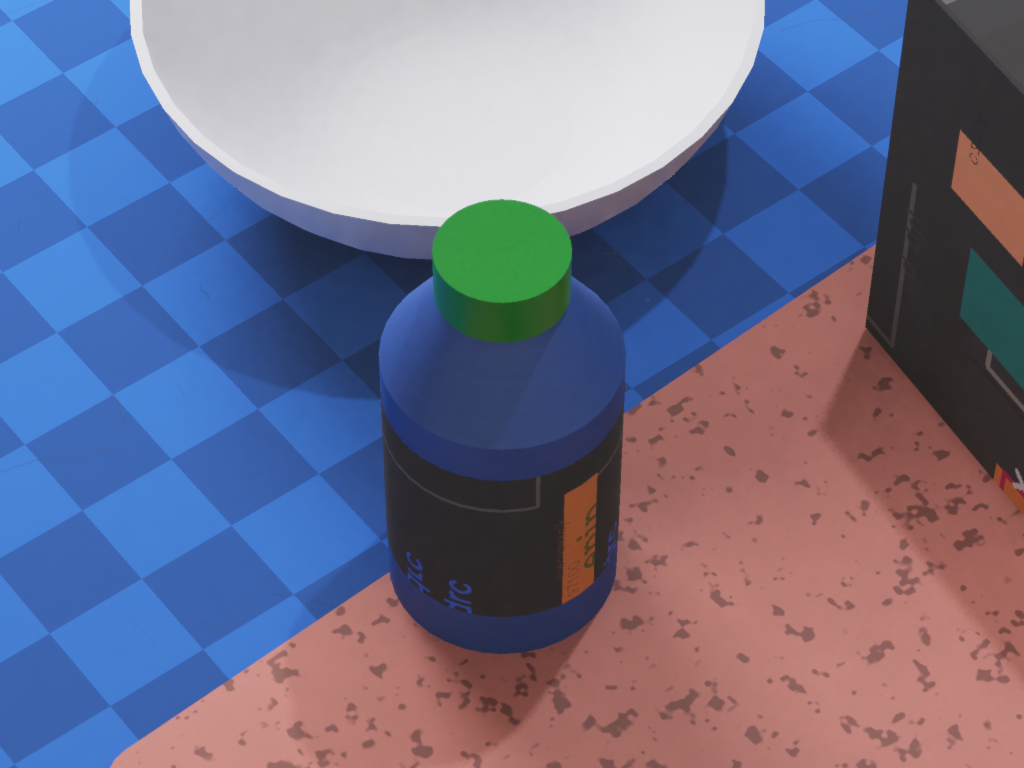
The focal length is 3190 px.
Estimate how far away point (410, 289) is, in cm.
82.6
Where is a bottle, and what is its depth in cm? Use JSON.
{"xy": [502, 436], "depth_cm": 69.2}
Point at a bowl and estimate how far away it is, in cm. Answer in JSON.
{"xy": [443, 103], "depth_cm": 86.4}
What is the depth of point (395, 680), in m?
0.75
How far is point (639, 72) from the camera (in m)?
0.86
